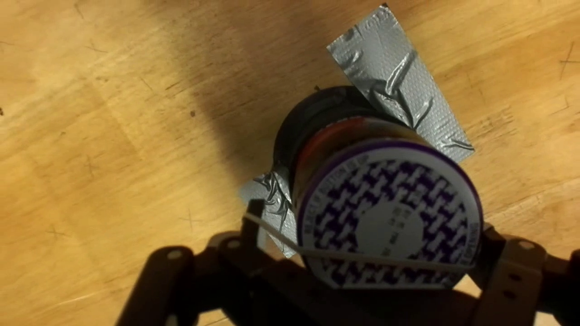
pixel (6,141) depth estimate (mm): 255
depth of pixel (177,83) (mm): 243
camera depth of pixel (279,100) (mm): 244
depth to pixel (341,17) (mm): 230
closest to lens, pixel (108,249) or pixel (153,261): pixel (153,261)
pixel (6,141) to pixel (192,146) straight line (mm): 143
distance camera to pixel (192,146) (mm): 253
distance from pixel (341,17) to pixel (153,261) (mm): 198
